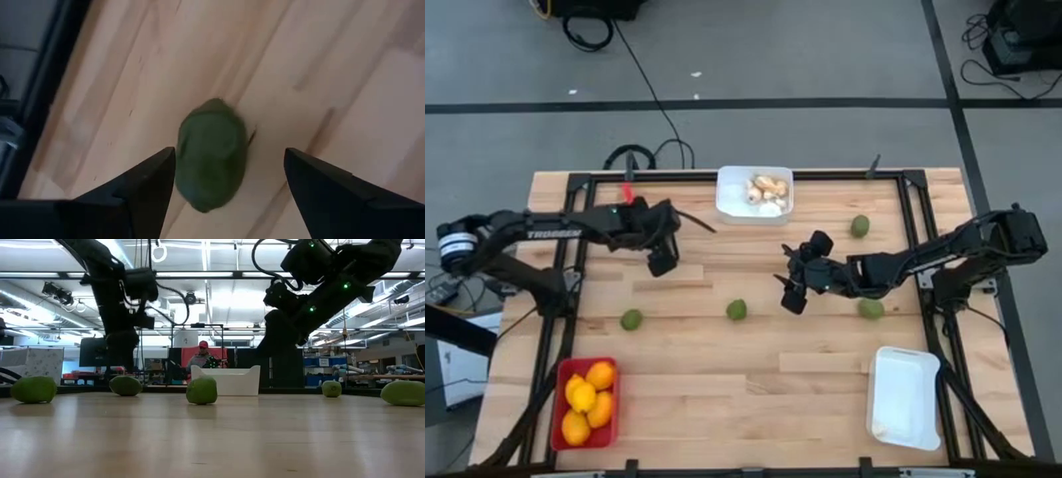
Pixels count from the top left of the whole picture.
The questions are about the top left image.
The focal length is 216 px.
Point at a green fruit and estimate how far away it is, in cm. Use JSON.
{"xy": [212, 153], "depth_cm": 14.1}
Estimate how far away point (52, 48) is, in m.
0.207
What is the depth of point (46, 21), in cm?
21.4
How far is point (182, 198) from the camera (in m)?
0.185
